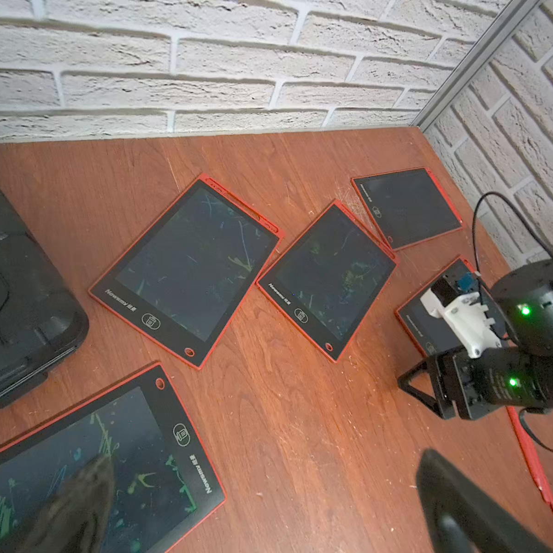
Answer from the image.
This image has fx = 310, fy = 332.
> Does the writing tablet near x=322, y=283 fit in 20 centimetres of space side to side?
Yes.
